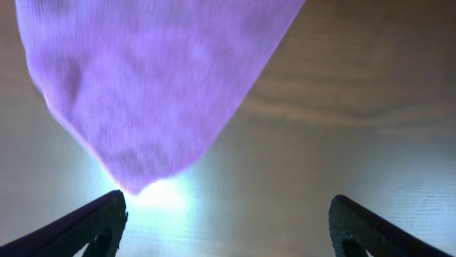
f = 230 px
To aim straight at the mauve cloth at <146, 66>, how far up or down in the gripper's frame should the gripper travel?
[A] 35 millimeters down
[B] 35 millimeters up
B
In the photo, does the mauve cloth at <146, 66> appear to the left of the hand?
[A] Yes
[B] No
A
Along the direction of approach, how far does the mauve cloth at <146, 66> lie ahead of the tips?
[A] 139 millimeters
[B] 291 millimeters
A
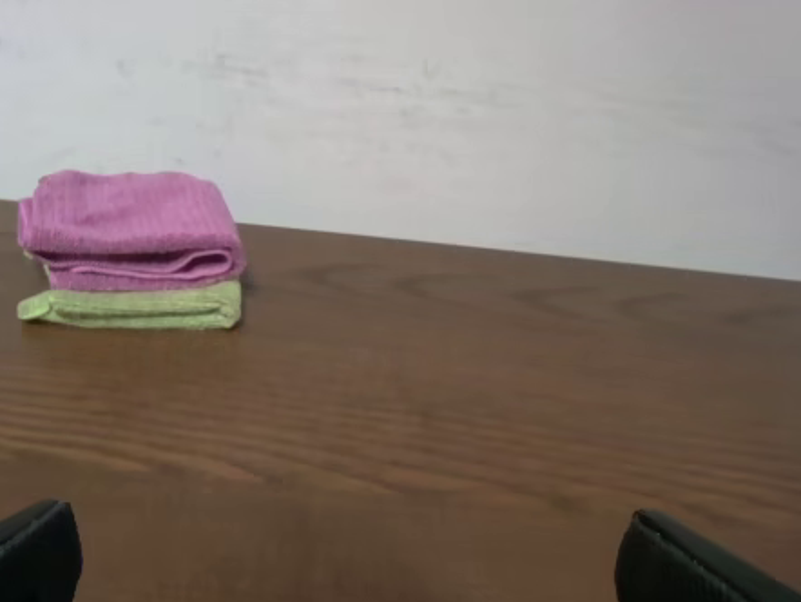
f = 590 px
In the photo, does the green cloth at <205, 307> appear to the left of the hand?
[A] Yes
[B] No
A
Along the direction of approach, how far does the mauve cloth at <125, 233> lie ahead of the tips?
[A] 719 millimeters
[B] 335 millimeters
B
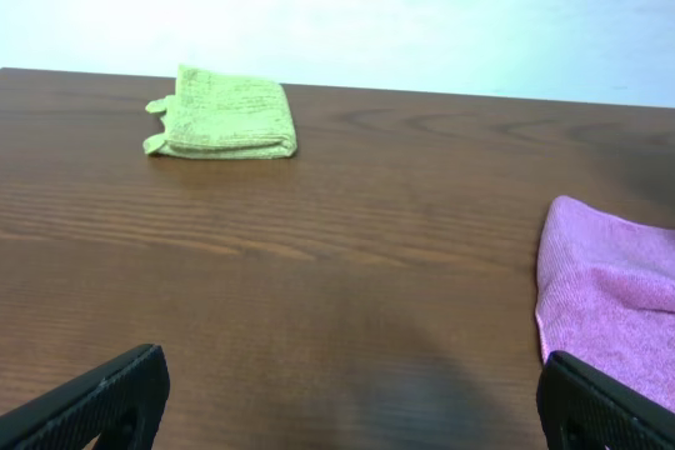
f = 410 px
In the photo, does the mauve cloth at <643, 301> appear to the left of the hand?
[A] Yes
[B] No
B
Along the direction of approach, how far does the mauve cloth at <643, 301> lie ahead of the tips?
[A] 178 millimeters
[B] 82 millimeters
A
